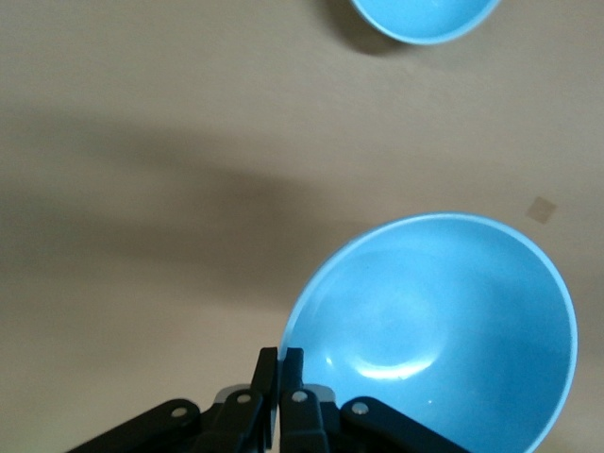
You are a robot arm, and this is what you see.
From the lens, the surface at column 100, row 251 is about 0.35 m away.
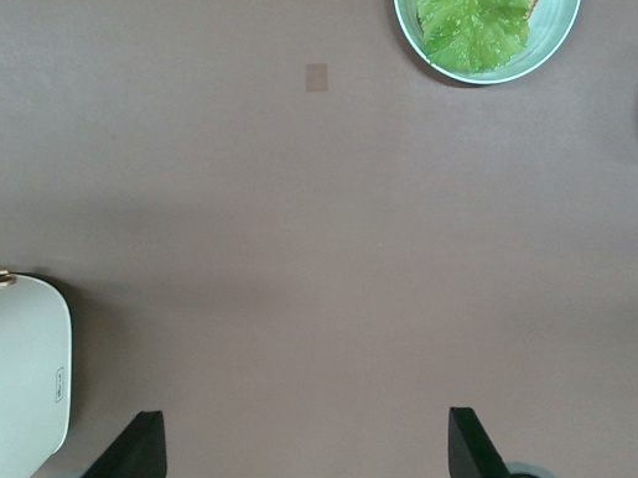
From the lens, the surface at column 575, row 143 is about 0.54 m away.
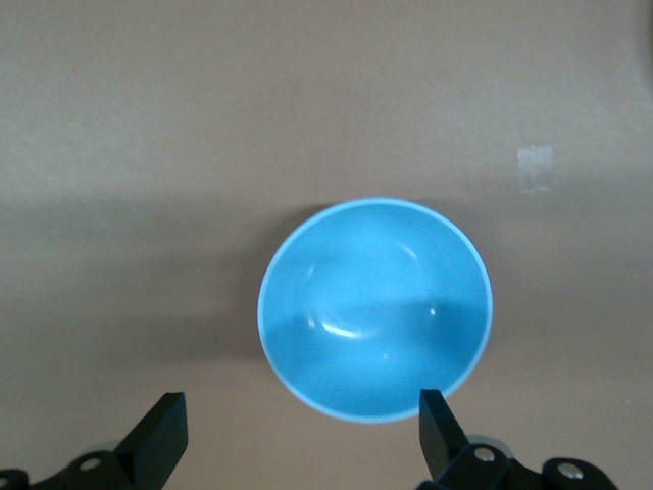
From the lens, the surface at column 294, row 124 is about 0.26 m away.
